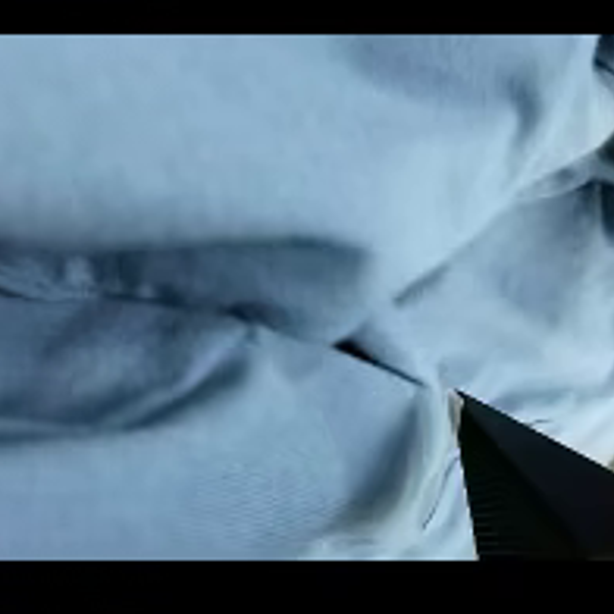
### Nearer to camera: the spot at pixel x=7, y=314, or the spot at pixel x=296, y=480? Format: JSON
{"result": "spot at pixel x=7, y=314"}

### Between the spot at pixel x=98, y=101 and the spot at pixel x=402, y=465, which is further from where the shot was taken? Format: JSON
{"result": "spot at pixel x=402, y=465"}

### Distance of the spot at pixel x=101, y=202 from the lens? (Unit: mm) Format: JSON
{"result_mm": 149}

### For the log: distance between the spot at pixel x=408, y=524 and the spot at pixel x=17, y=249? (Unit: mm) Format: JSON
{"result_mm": 156}

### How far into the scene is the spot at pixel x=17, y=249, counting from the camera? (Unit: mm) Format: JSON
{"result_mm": 146}

